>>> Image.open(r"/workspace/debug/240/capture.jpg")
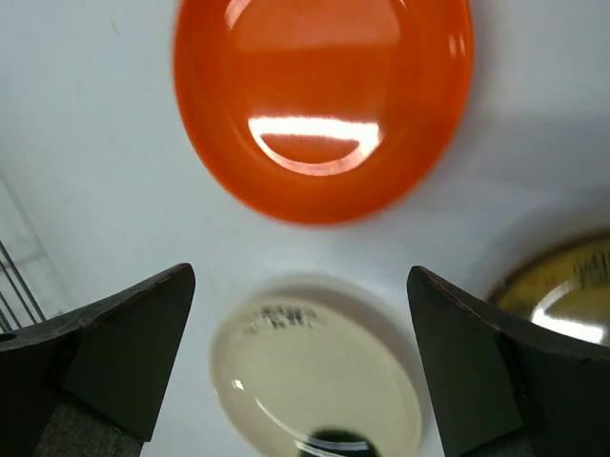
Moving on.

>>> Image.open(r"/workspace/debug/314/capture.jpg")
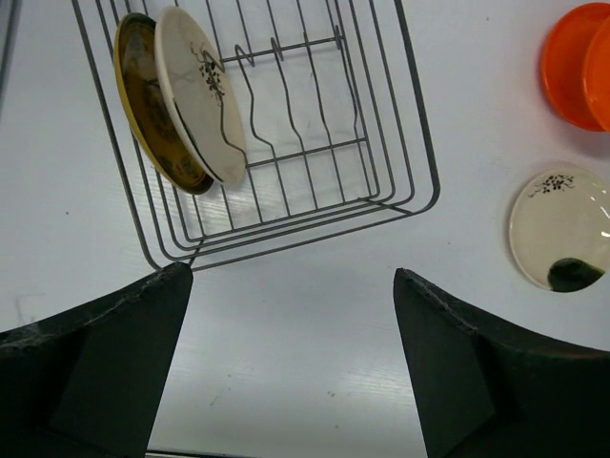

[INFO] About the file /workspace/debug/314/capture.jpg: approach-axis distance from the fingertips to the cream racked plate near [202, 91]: 0.211 m.
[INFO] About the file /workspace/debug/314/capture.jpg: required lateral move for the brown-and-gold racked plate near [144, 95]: Left.
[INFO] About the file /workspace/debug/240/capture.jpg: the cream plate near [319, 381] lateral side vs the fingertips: Right.
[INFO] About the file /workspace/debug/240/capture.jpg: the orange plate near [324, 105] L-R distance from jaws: 0.011 m to the right.
